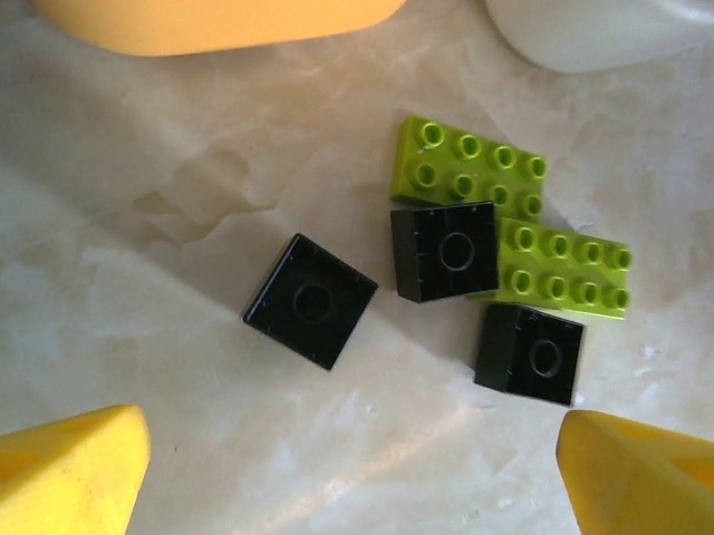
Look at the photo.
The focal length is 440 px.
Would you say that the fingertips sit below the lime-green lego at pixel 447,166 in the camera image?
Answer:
Yes.
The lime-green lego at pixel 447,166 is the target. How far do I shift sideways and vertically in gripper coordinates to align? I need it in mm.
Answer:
Aligning the claw with the lime-green lego at pixel 447,166 in the gripper's frame takes 36 mm to the right and 34 mm up.
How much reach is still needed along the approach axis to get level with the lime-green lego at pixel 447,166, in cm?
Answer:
Depth-wise, along the approach, the lime-green lego at pixel 447,166 lies in front of the fingers by 9.9 cm.
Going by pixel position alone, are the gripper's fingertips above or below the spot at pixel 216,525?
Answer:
The gripper's fingertips appear above the spot at pixel 216,525 in the shot.
